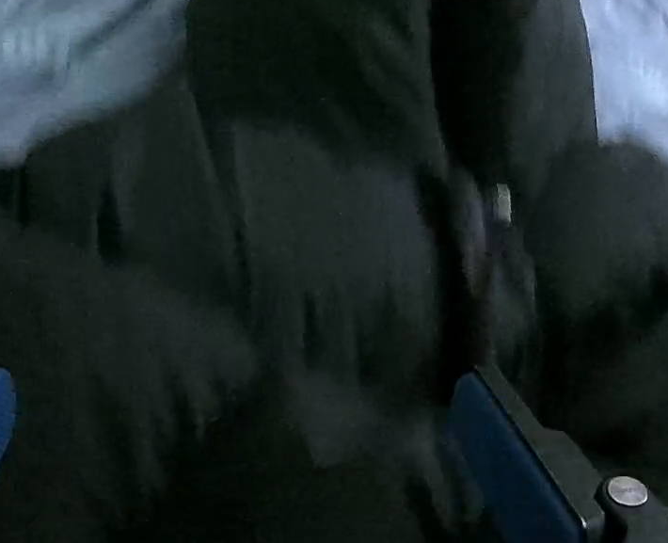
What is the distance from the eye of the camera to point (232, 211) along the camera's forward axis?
204mm

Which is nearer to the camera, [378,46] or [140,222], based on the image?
[140,222]

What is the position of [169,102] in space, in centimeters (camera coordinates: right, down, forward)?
(-6.7, -7.0, 22.5)

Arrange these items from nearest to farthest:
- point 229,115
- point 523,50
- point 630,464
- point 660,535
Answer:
point 660,535
point 630,464
point 229,115
point 523,50

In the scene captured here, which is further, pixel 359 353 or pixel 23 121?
pixel 23 121

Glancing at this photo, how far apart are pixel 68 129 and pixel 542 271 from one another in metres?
0.214

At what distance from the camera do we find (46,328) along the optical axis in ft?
0.482

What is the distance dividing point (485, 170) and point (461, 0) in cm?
9.3

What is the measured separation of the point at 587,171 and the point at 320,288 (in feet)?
0.587

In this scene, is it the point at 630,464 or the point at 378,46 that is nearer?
the point at 630,464

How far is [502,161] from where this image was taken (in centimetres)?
28.1

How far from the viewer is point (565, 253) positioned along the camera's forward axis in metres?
0.263

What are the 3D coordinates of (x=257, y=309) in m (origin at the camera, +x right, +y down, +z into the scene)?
(-0.026, 0.013, 0.195)

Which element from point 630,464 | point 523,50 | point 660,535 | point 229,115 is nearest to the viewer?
point 660,535

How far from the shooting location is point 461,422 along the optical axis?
0.111 m

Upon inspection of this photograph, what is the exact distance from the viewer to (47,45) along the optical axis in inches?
10.80

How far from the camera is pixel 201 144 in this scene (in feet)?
0.702

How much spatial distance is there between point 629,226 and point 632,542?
0.816 feet

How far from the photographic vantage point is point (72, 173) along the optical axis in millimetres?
190

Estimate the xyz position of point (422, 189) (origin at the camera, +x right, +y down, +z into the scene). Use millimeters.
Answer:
(40, -35, 253)

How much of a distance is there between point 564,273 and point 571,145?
0.087 meters

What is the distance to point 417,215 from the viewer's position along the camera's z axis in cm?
24.1

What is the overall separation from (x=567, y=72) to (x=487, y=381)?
25.8 centimetres
